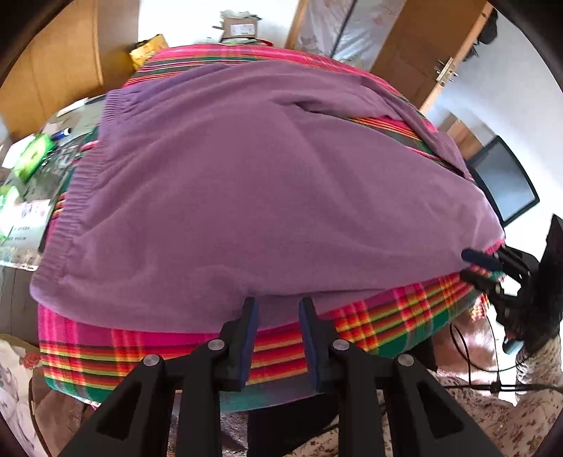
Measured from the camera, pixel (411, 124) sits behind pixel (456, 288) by 14.6 centimeters.
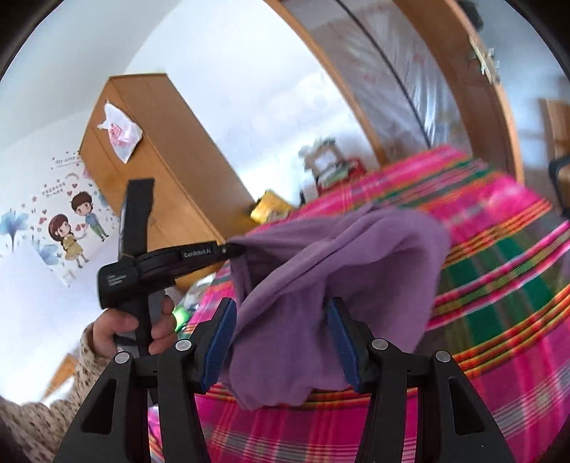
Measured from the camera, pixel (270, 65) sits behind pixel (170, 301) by 87.3 centimeters.
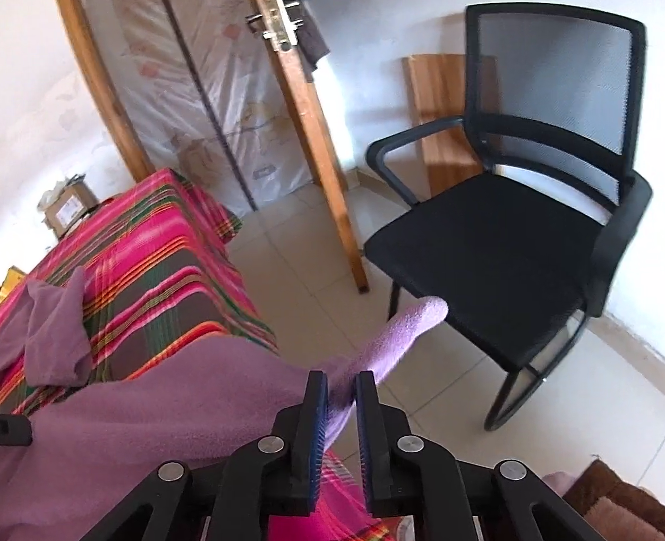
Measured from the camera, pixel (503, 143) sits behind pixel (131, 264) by 41.5 centimeters.
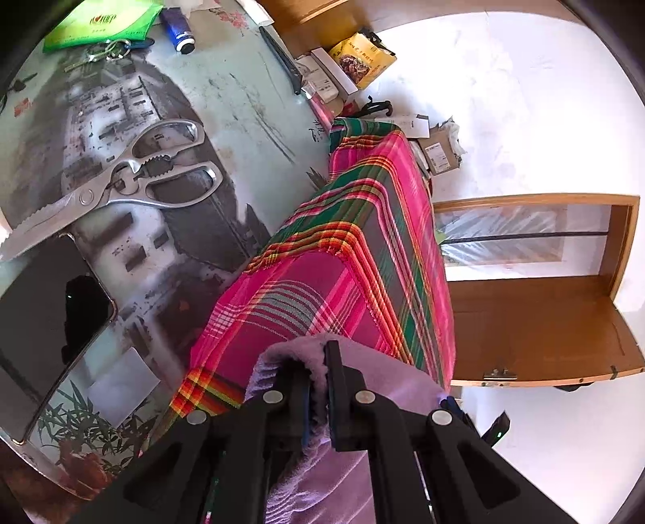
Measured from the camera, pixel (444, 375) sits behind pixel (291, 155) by 24.0 centimeters.
